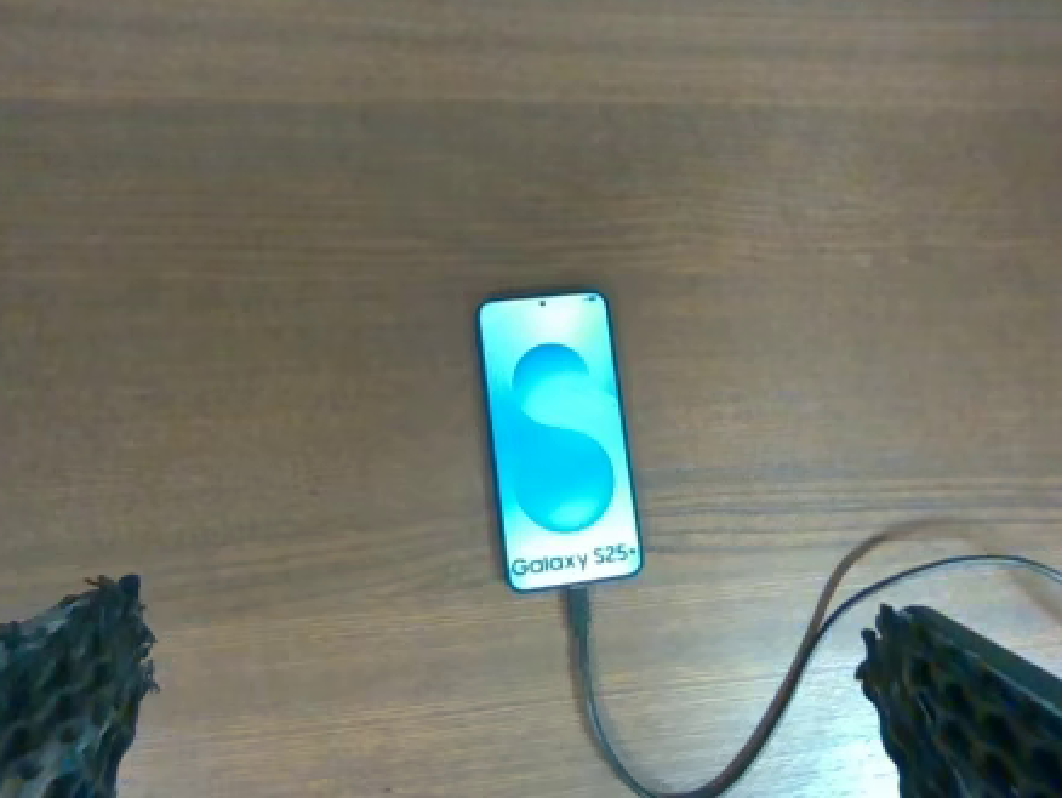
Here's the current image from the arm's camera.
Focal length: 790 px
What is the real-world size of the phone at (x=566, y=508) at its longest, in inches? Return JSON.
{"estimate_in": 6.2}
What's the minimum gripper opening that fits around the phone at (x=566, y=508), in inches? Return JSON.
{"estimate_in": 2.9}
